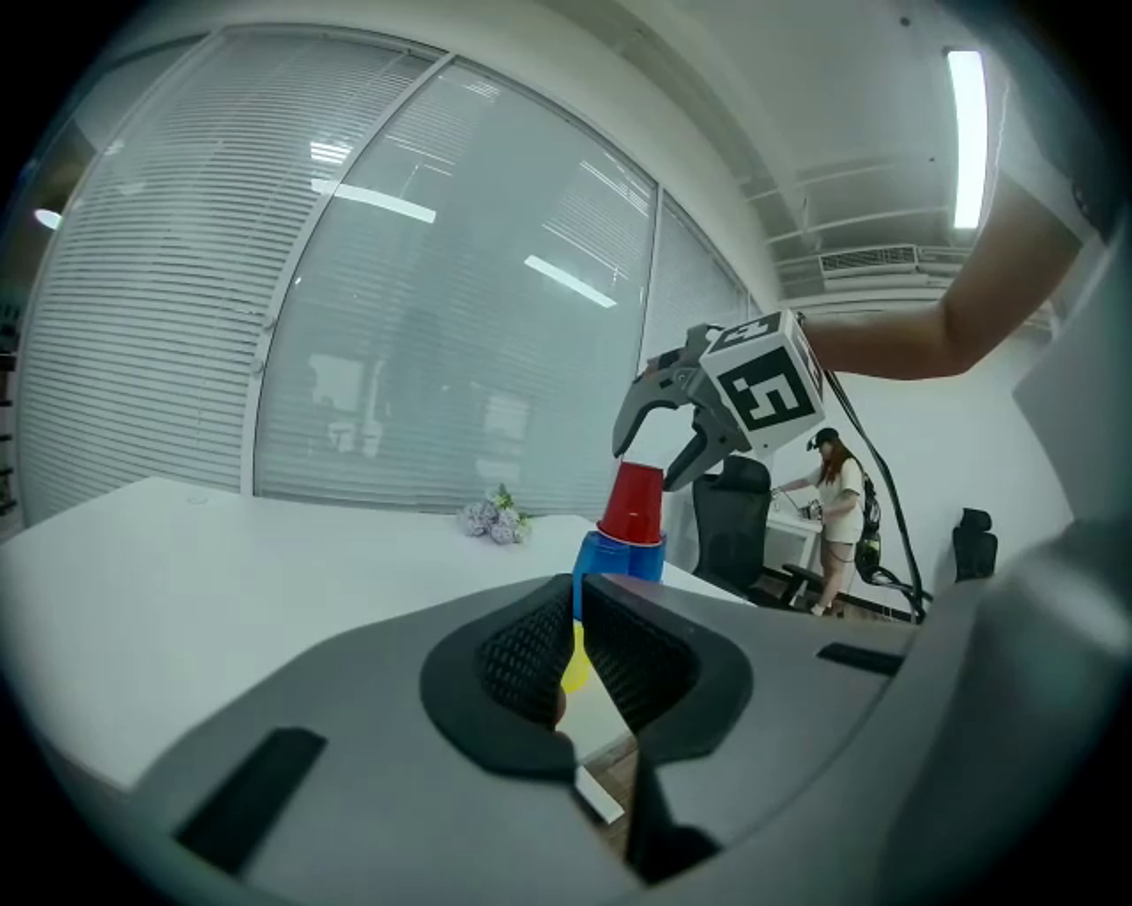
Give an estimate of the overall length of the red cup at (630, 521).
Around 8.0 centimetres, longest side.

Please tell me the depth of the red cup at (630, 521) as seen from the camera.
The depth is 25.6 centimetres.

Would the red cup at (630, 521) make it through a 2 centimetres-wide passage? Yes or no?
no

